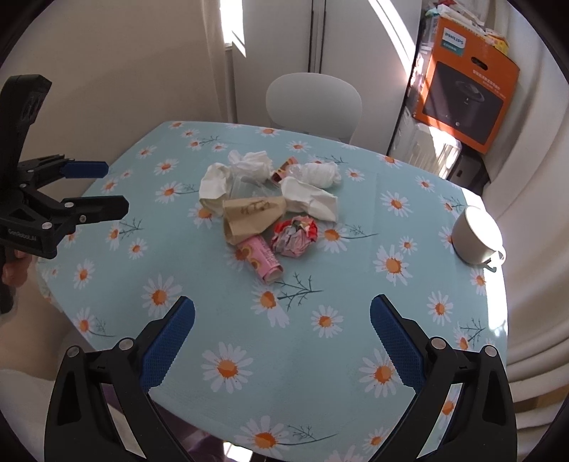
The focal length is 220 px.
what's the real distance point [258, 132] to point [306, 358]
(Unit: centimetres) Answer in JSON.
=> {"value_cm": 50}
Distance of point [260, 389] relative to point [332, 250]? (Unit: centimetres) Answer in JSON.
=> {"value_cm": 21}
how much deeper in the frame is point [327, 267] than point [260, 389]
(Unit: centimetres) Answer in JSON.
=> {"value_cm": 9}
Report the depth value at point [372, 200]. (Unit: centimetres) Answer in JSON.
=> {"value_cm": 37}
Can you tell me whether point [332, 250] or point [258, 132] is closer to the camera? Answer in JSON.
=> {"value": "point [332, 250]"}
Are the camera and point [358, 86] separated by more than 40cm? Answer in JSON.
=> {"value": true}
